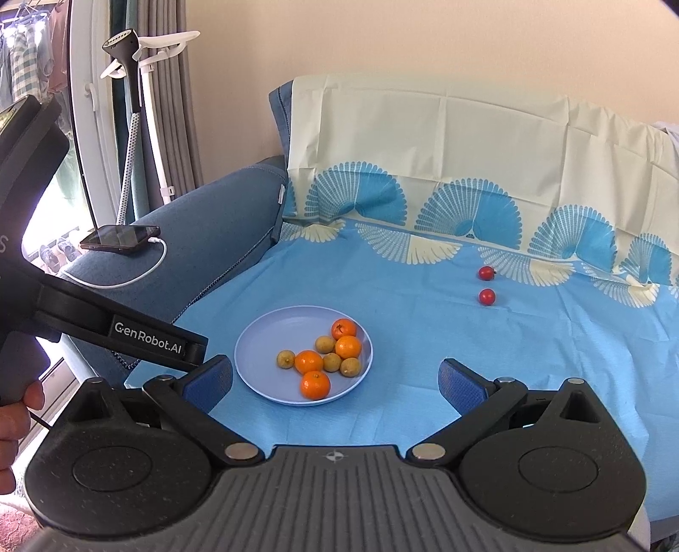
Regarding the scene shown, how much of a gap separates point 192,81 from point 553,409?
128.3 centimetres

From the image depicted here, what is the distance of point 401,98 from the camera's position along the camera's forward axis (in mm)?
641

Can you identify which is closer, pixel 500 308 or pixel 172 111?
pixel 500 308

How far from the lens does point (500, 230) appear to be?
68.4cm

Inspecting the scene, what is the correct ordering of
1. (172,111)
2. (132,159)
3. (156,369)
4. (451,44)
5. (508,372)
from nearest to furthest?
1. (156,369)
2. (508,372)
3. (451,44)
4. (132,159)
5. (172,111)

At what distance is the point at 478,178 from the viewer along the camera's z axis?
658mm

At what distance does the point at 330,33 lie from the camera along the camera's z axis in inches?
27.42

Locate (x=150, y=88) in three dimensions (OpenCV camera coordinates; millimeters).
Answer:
(-526, -554, 653)

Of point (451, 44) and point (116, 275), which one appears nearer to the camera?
point (116, 275)

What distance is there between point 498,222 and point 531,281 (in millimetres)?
171

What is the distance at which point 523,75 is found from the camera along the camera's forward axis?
58.6 cm

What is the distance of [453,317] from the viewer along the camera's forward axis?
0.51m

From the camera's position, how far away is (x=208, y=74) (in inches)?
34.29

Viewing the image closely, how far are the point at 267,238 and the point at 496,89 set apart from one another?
66.0cm

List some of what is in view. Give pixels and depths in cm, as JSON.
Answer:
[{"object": "garment steamer stand", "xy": [136, 128], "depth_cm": 68.1}, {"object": "light blue plate", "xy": [263, 348], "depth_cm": 44.9}]

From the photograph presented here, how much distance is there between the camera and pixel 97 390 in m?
0.07

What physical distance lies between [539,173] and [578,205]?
0.13 m

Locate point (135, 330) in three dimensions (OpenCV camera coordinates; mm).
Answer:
(-97, 22, 130)
